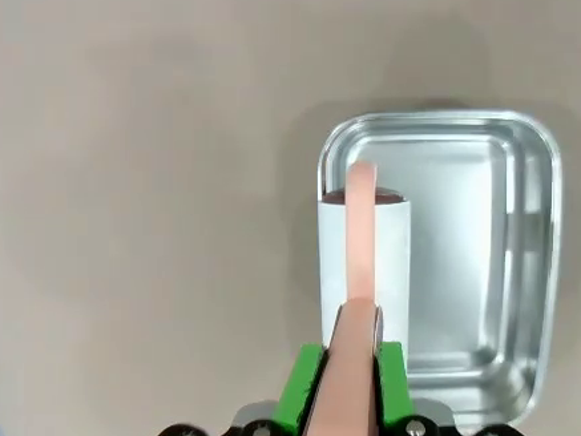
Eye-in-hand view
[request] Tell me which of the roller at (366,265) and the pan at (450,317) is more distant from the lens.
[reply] the pan
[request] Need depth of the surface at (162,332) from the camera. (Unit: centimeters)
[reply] 34.0 centimetres
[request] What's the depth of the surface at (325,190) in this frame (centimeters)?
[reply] 24.8 centimetres
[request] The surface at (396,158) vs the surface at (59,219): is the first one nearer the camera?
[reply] yes
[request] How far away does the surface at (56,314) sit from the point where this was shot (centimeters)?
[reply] 35.6 centimetres
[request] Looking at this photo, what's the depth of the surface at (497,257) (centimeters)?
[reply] 28.9 centimetres
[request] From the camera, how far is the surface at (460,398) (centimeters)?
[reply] 28.7 centimetres
